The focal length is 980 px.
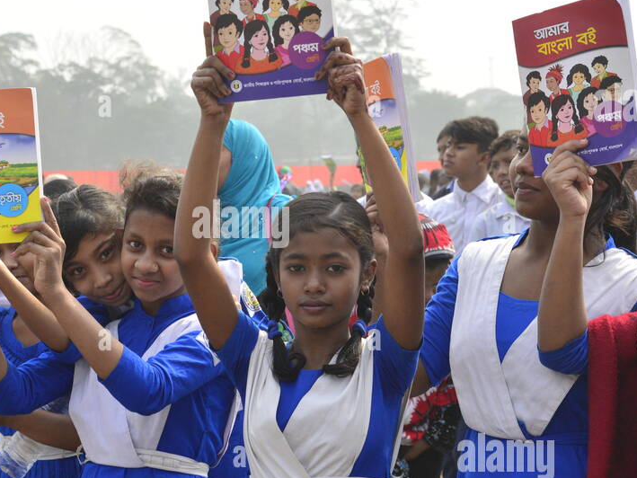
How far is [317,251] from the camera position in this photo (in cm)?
241

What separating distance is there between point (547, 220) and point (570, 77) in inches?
15.5

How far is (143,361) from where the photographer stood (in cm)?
246

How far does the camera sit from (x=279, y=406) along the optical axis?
2367 mm

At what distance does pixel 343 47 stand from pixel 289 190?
682 centimetres

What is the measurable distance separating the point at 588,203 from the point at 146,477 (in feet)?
4.42

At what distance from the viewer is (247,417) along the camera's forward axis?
7.82 feet

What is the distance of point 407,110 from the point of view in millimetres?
2772

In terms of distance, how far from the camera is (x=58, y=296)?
2.46 metres

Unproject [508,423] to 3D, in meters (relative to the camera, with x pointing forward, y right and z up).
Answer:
(2.39, 0.46, -0.45)

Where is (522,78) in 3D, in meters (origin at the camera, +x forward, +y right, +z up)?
(2.43, 0.49, 0.39)

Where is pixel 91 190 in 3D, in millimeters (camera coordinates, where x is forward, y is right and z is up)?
(3011, -710, 151)

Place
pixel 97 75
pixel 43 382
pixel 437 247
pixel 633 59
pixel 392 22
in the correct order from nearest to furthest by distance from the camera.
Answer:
pixel 633 59 → pixel 43 382 → pixel 437 247 → pixel 97 75 → pixel 392 22

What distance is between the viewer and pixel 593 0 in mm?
2307

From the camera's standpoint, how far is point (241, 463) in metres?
3.34

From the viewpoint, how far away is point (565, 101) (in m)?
2.34

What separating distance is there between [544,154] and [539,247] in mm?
302

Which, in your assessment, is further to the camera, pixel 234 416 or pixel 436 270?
pixel 436 270

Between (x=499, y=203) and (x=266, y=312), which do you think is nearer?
(x=266, y=312)

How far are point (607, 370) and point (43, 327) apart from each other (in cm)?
148

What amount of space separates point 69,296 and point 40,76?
17.8 meters

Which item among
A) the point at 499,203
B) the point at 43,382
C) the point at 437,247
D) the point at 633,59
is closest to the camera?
the point at 633,59
